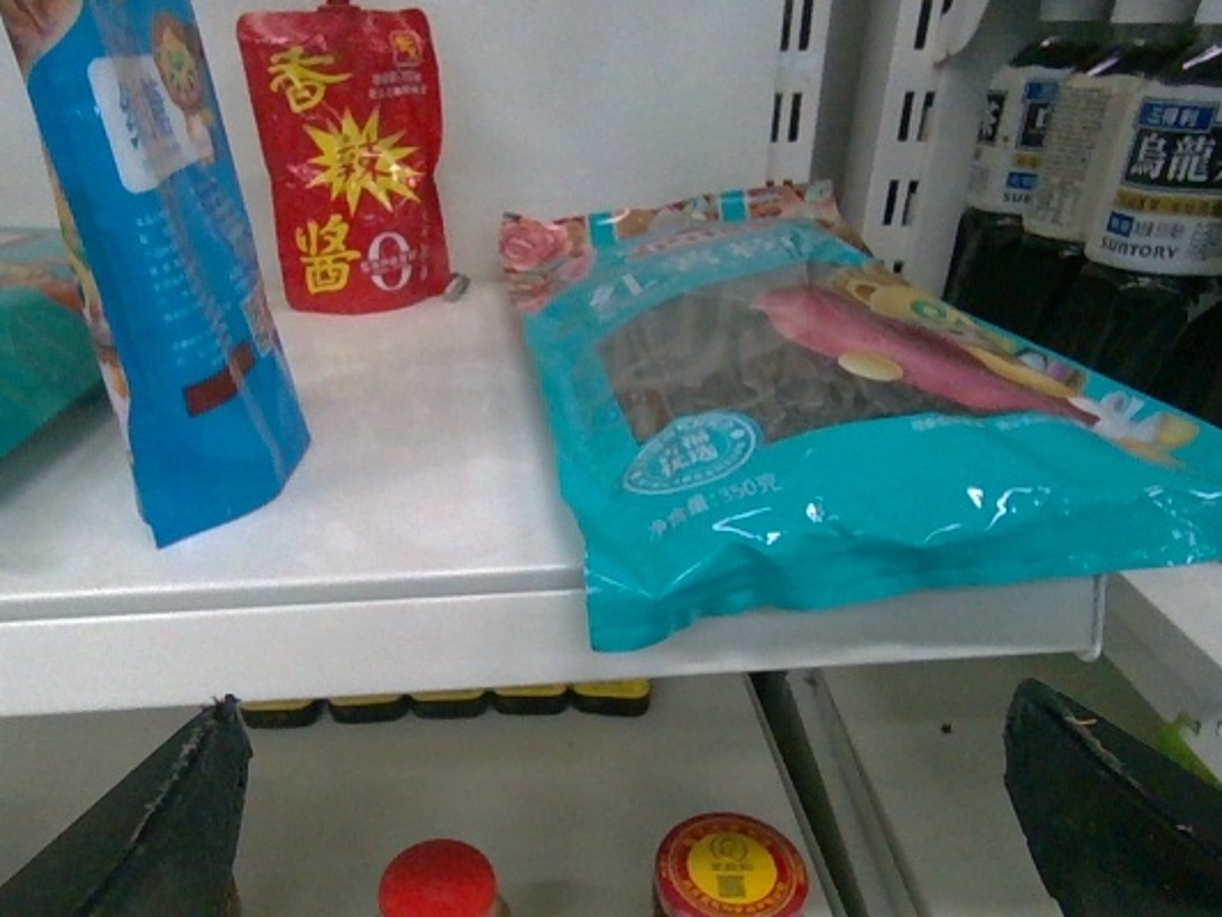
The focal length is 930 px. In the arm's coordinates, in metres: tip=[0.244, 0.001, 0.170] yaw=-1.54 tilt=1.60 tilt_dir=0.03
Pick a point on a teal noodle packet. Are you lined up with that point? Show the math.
Teal noodle packet: at (106, 40)
Going straight down, the gripper lands: below the image
Gap right in the image ≈ -0.118 m
Gap up in the image ≈ 0.199 m
Image right, in the arm's axes = (cos(yaw), sin(yaw)) = (cos(-1.54), sin(-1.54)) = (0.031, -1.000)
Image up, in the arm's axes = (-sin(yaw), cos(yaw)) = (1.000, 0.031)
Move = gap right · image right + gap up · image up = -0.118 · (0.031, -1.000) + 0.199 · (1.000, 0.031) = (0.195, 0.124) m
Target = tip + move = (0.244, 0.001) + (0.195, 0.124) = (0.439, 0.125) m
Distance to move = √(0.195² + 0.124²) = 0.231 m
Lined up (within 0.02 m)? 0.231 ≥ 0.02, so no
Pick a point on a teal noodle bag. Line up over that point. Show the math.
Teal noodle bag: at (789, 433)
Going straight down, the gripper lands: below the image
Gap right in the image ≈ 0.067 m
Gap up in the image ≈ 0.176 m
Image right, in the arm's axes = (cos(yaw), sin(yaw)) = (cos(-1.54), sin(-1.54)) = (0.031, -1.000)
Image up, in the arm's axes = (-sin(yaw), cos(yaw)) = (1.000, 0.031)
Move = gap right · image right + gap up · image up = 0.067 · (0.031, -1.000) + 0.176 · (1.000, 0.031) = (0.178, -0.062) m
Target = tip + move = (0.244, 0.001) + (0.178, -0.062) = (0.422, -0.061) m
Distance to move = √(0.178² + (-0.062)²) = 0.188 m
Lined up before the move (within 0.02 m)? 0.188 ≥ 0.02, so no
